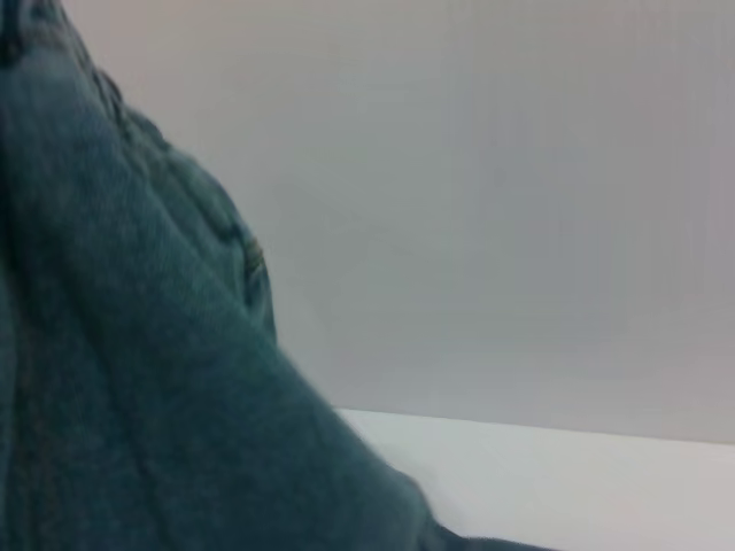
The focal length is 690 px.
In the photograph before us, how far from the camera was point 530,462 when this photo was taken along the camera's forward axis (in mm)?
377

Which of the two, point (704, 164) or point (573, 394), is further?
point (573, 394)

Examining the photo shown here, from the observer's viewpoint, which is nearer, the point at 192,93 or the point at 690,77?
the point at 690,77

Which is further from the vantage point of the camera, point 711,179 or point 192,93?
point 192,93

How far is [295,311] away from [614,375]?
18.3cm

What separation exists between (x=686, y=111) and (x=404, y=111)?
122mm

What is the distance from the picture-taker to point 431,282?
373 millimetres

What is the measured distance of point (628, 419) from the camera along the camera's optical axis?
1.224 feet

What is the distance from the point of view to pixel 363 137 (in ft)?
1.134

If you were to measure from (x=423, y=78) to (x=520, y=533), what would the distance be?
217 millimetres

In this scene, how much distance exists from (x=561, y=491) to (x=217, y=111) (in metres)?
0.264

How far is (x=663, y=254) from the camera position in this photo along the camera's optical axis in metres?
0.320

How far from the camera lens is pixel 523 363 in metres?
0.378

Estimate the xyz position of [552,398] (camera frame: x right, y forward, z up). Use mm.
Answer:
(97, 383, -67)

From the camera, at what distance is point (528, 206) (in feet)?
1.090

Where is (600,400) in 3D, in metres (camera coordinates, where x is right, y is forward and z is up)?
(0.120, 0.372, -0.065)

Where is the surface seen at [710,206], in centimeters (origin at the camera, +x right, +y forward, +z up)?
(14.4, 30.3, 3.1)

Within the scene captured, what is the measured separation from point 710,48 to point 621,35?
34 millimetres

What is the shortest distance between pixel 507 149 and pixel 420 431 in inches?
7.14

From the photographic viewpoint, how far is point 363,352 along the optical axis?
41.4 centimetres

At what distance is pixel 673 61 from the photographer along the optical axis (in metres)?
0.281
